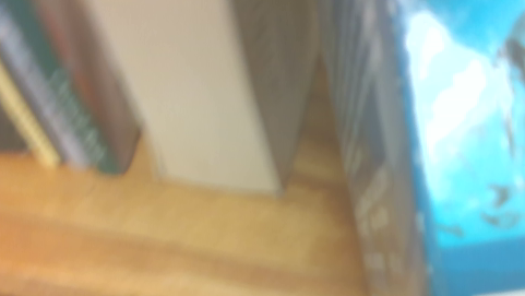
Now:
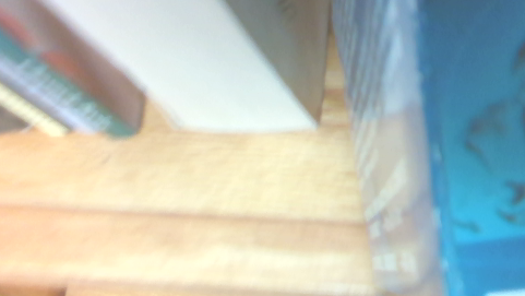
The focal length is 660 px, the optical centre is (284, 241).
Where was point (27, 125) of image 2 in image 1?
[26, 148]
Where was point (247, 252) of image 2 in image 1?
[202, 281]
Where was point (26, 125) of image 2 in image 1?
[25, 148]
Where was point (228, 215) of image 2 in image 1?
[191, 249]
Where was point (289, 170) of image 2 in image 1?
[250, 223]
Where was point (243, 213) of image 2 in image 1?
[205, 250]
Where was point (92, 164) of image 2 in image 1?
[76, 192]
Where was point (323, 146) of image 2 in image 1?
[282, 210]
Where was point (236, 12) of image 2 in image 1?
[240, 66]
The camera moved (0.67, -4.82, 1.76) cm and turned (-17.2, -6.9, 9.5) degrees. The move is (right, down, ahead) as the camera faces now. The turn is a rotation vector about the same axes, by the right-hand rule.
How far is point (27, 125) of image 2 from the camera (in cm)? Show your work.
Same point in image 1: (26, 148)
Lens distortion: small
Corrected for the turn = (26, 148) rotated by (17.2, 6.9, -9.5) degrees = (68, -19)
Parallax in y = -19 - 125 = -144 px
Pixels from centre = -19 - 241 = -260 px
Depth = (focal length * move down - pixels from centre * move ahead) / parallax = (660 * (-4.82) - (-260) * 1.76) / (-144) = (-3181.2 - (-457.6)) / (-144) = -2723.6 / (-144) = 18.9 cm
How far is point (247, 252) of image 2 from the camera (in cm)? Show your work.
Same point in image 1: (202, 281)
Lens distortion: small
Corrected for the turn = (202, 281) rotated by (17.2, 6.9, -9.5) degrees = (272, 88)
Parallax in y = 88 - 252 = -164 px
Pixels from centre = 88 - 241 = -153 px
Depth = (focal length * move down - pixels from centre * move ahead) / parallax = (660 * (-4.82) - (-153) * 1.76) / (-164) = (-3181.2 - (-269.28)) / (-164) = -2911.92 / (-164) = 17.8 cm
